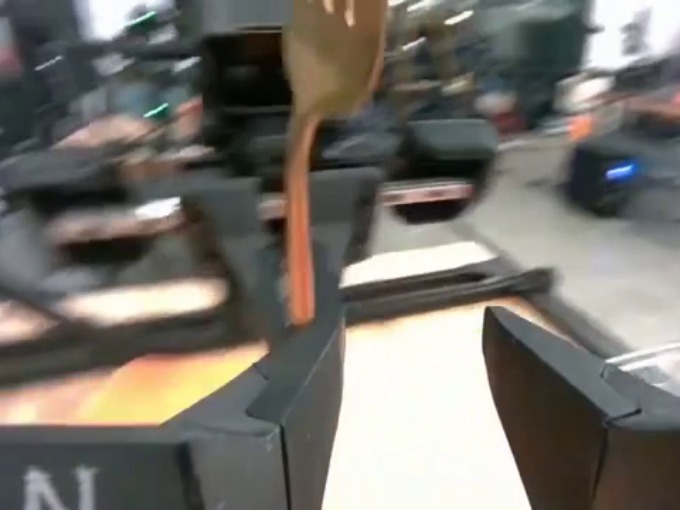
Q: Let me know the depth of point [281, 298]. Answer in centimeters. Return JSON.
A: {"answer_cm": 16}
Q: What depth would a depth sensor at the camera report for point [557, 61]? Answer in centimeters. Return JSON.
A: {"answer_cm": 441}
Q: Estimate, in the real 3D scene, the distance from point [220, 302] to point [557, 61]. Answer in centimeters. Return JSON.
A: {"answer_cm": 488}
